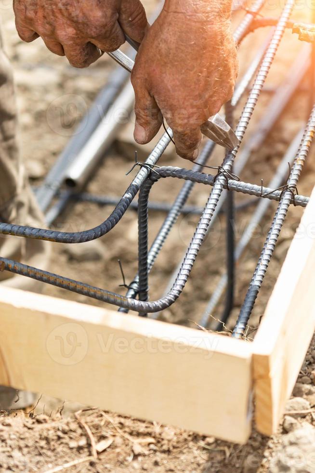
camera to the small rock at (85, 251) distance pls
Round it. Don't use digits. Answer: one hundred twenty-three centimetres
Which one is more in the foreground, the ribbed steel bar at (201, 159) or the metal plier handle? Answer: the metal plier handle
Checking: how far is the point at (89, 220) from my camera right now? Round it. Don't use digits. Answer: one hundred twenty-eight centimetres
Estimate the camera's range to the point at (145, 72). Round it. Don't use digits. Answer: seventy-one centimetres
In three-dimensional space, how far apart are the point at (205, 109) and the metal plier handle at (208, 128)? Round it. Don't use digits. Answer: two centimetres
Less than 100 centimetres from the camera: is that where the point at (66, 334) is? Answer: yes
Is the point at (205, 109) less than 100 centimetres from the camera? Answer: yes
